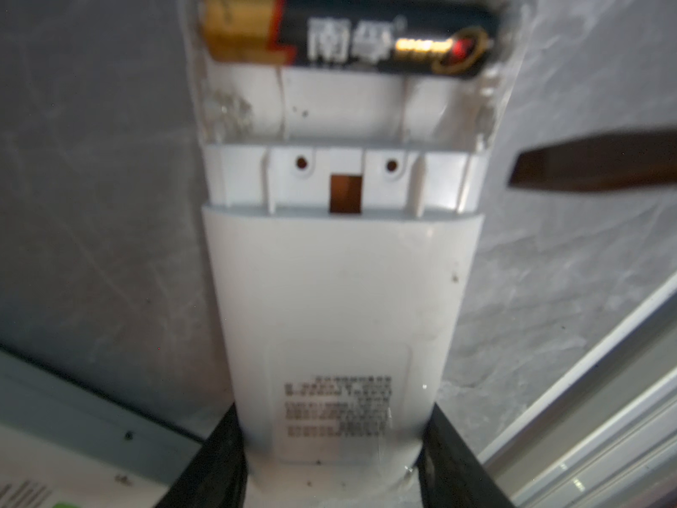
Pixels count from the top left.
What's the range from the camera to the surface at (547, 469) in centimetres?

14.5 centimetres

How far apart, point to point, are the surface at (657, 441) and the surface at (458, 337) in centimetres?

13.8 centimetres

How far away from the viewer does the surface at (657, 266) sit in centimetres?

8.7 centimetres

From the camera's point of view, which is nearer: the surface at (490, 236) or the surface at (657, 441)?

The surface at (490, 236)

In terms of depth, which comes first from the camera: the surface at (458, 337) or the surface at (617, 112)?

The surface at (617, 112)

